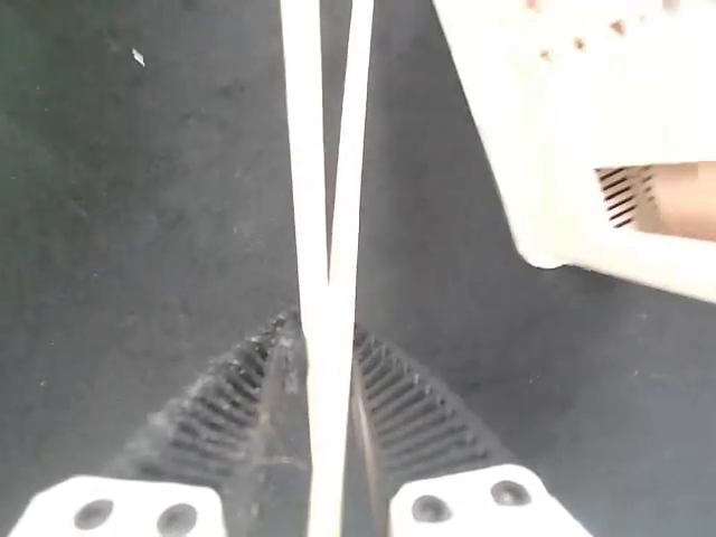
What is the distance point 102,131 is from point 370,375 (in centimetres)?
13.3

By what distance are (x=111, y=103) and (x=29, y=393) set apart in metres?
0.109

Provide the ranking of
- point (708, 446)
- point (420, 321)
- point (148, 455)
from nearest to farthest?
point (148, 455) < point (420, 321) < point (708, 446)

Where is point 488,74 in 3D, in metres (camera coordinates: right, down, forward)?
(0.051, -0.069, 0.189)

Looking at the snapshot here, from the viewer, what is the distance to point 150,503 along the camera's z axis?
0.239 ft

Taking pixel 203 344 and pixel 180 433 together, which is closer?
pixel 180 433

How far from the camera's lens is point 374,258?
0.206 m

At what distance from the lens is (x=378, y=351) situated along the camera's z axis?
0.113 metres

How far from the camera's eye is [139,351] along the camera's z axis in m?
0.192

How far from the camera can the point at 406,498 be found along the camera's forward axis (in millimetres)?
76

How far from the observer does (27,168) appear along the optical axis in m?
0.174

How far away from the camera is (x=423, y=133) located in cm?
20.2

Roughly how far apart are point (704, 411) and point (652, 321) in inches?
2.40

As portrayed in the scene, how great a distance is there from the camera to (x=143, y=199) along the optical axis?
0.183m

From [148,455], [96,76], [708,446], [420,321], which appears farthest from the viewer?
[708,446]

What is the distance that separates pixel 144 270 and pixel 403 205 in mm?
102

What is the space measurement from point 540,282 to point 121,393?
0.585 feet

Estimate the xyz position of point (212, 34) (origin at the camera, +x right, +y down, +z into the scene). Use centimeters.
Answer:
(-4.9, -7.9, 17.8)

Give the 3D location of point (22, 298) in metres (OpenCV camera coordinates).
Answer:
(-0.116, 0.013, 0.180)

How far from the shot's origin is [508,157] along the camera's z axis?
0.202 meters

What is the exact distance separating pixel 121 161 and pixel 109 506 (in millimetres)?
134

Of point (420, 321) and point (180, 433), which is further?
point (420, 321)

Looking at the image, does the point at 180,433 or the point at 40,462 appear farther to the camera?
the point at 40,462
